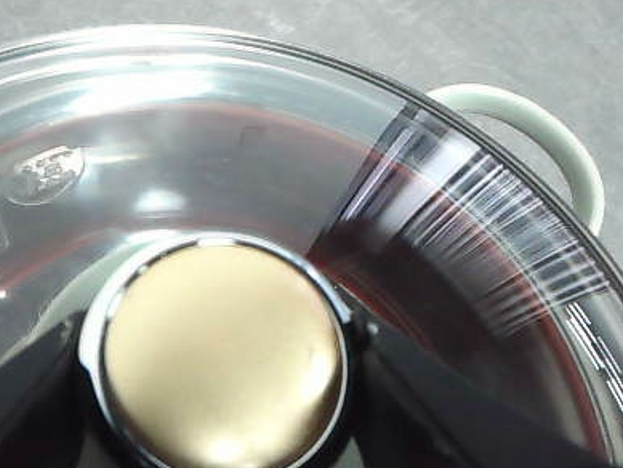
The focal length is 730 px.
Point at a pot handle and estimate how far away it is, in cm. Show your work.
Pixel: (543, 129)
Endpoints: (466, 83), (604, 200)
Apparent span = √((604 - 466)² + (200 - 83)²) = 181 px
Actual span ≈ 5.8 cm
Distance = focal length × actual span / apparent span = 730 × 5.8 / 181 = 23.4 cm
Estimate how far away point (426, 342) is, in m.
0.202
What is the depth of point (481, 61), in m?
0.414
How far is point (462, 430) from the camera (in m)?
0.088
